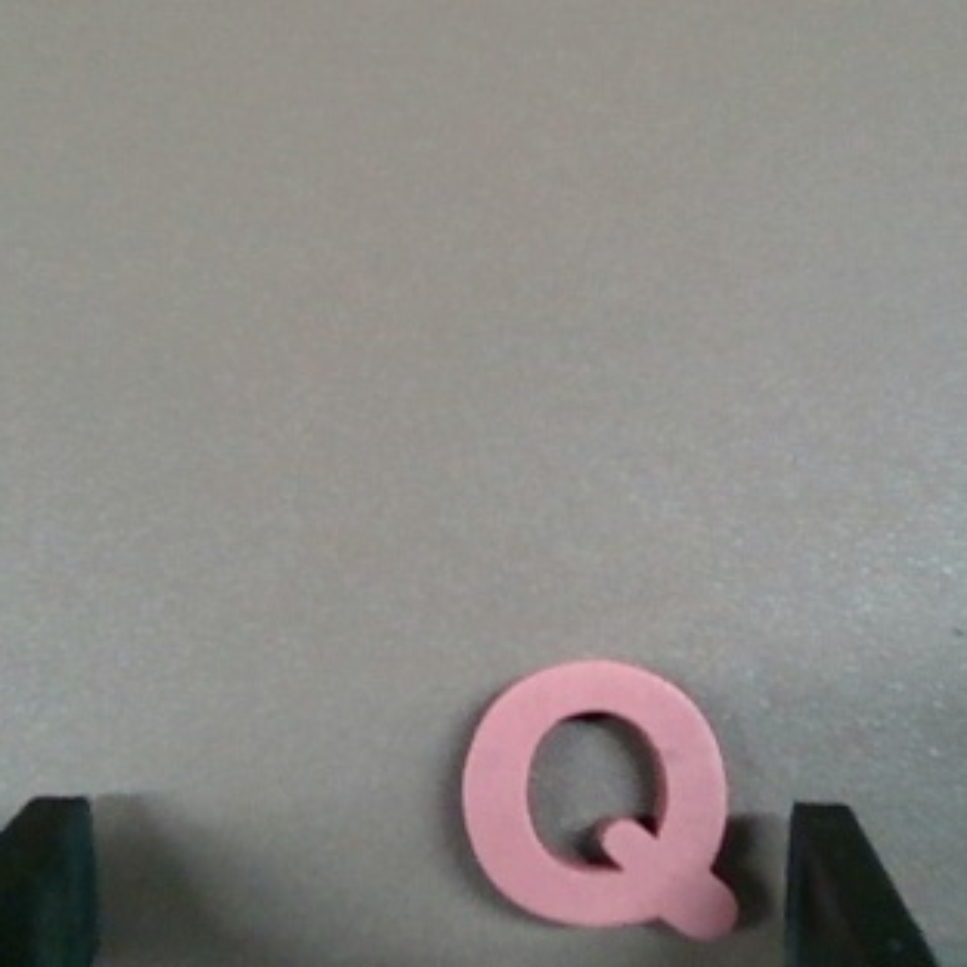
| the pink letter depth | 6 inches |
